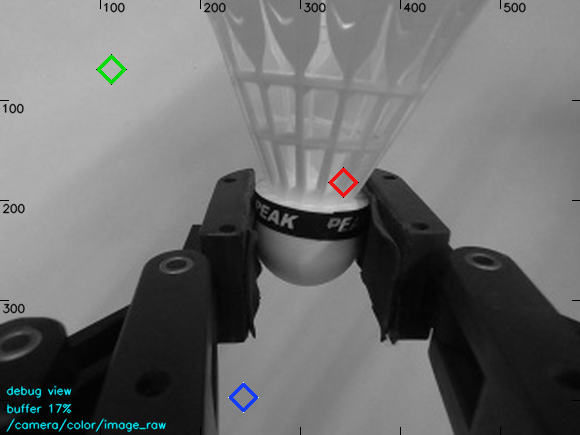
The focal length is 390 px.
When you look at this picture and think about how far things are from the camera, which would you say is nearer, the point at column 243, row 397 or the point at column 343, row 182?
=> The point at column 343, row 182
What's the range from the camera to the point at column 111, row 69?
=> About 19.6 centimetres
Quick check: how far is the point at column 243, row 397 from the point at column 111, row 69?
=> About 16.8 centimetres
